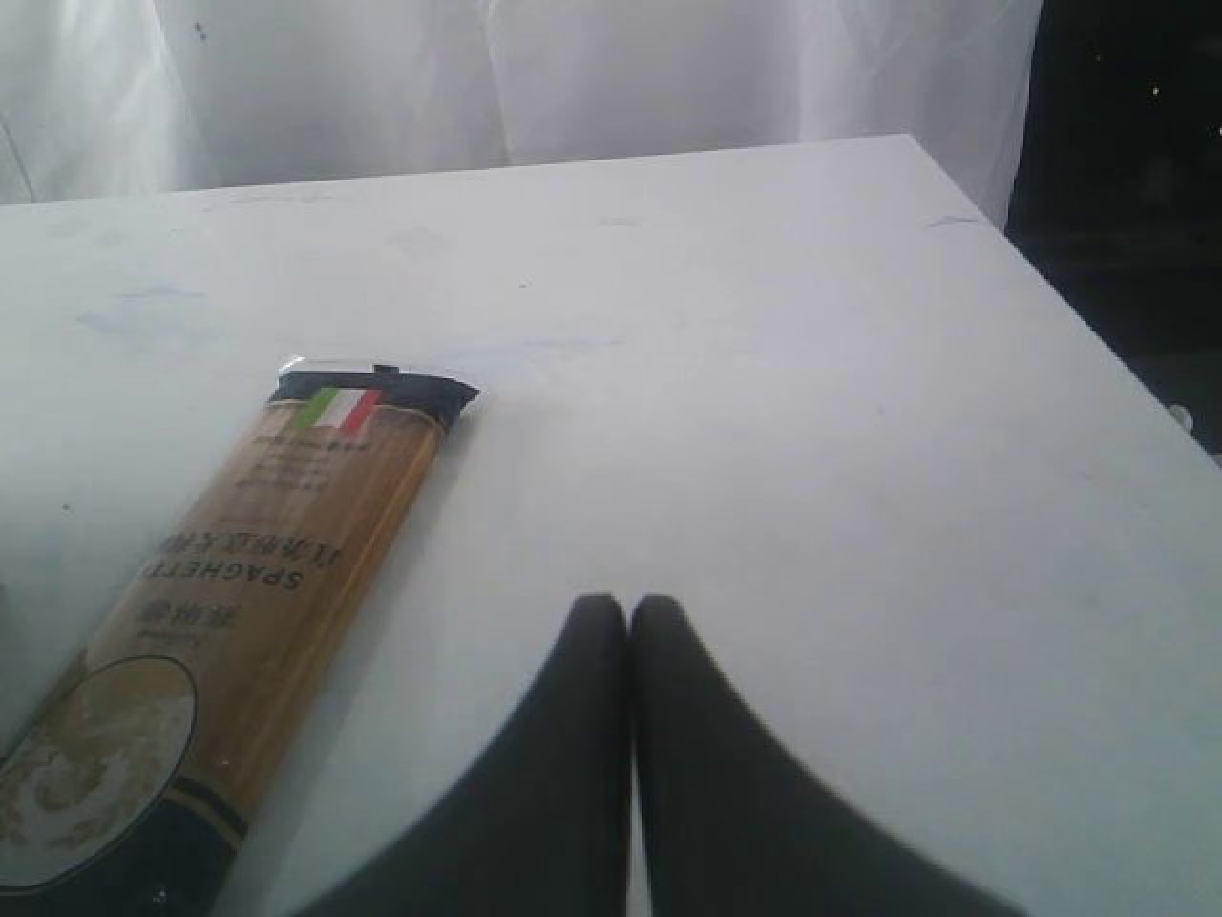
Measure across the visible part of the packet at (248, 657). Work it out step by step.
Real size ≈ 8.1 cm
Endpoints: (124, 593), (316, 693)
Size in pixels = sqrt((316 - 124)^2 + (693 - 593)^2) = 216 px
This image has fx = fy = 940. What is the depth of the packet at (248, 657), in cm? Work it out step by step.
Depth = focal length * real size / size in pixels = 940 * 8.1 / 216 = 35.2 cm
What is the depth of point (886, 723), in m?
0.311
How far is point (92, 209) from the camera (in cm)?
71.2
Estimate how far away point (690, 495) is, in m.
0.408
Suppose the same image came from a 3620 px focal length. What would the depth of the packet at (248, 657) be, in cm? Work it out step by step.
Depth = focal length * real size / size in pixels = 3620 * 8.1 / 216 = 135.8 cm
